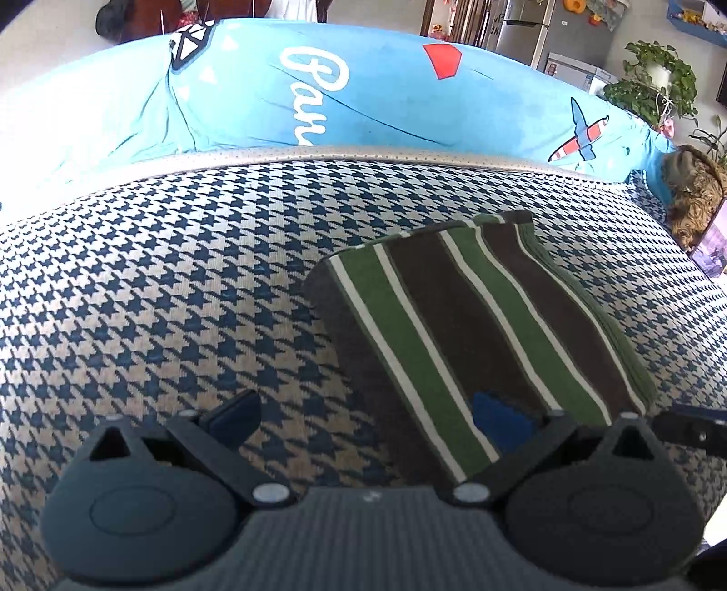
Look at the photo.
Query: Not the pixel distance, the real one: how far is the point at (448, 35) from the point at (246, 253)?
a: 488.1 centimeters
b: 887.0 centimeters
Result: a
Query: The point at (520, 432) to the point at (459, 281), how far?
a: 22.7 centimeters
b: 13.5 centimeters
Result: b
Query: Given the point at (512, 392) and the point at (246, 253), return the one closer to the camera.
a: the point at (246, 253)
b: the point at (512, 392)
Result: b
Query: Can you tell how far the point at (459, 281) is from the camera?
a: 10.6 centimeters
b: 21.9 centimeters
Result: b
Query: Tell me the distance from the viewpoint to the point at (524, 422).
a: 2.7 centimeters
b: 6.3 centimeters
c: 4.1 centimeters
d: 9.7 centimeters
Result: d
